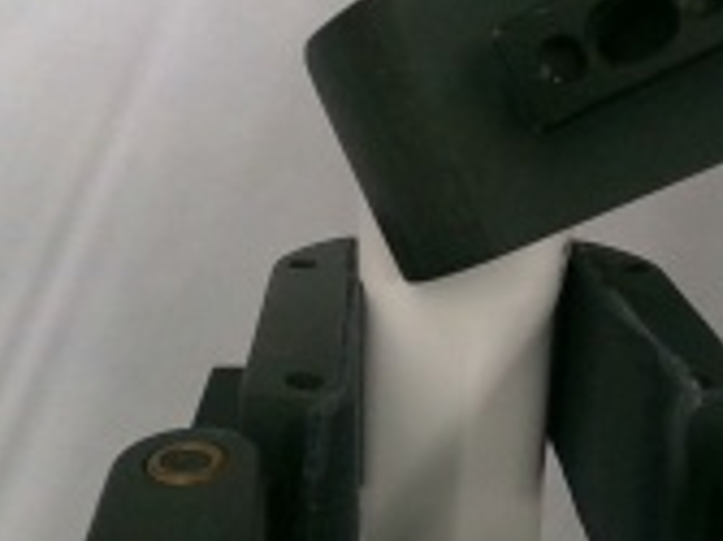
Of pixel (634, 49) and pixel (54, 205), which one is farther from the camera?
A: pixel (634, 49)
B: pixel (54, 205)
B
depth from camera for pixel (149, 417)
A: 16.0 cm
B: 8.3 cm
A
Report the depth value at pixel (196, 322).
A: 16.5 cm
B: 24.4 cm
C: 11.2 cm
A
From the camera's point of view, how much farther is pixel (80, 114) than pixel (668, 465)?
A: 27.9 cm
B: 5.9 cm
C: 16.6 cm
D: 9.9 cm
D
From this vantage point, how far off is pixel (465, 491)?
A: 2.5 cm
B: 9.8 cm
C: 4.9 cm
B
